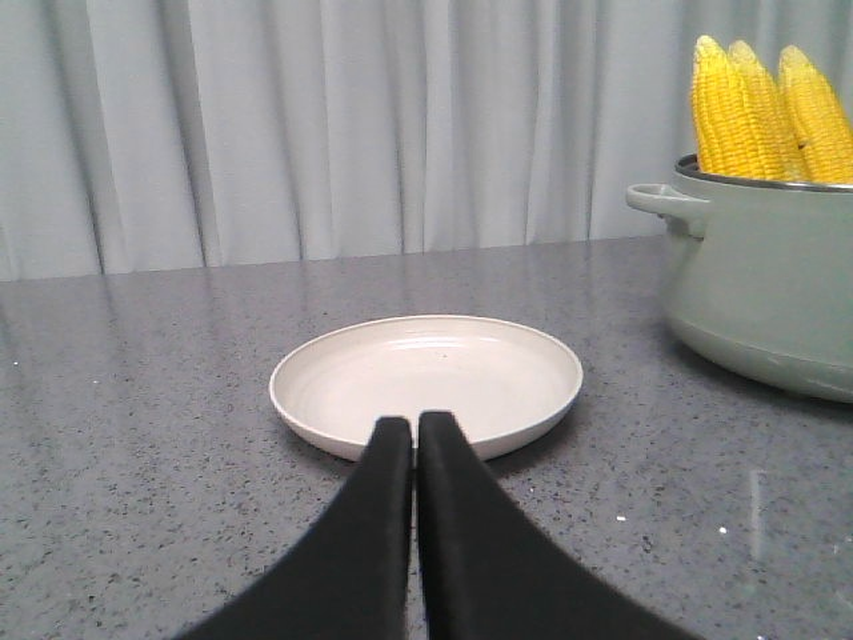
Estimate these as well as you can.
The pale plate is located 33.7 cm from the end effector's fingertips.
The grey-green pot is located 34.2 cm from the end effector's fingertips.
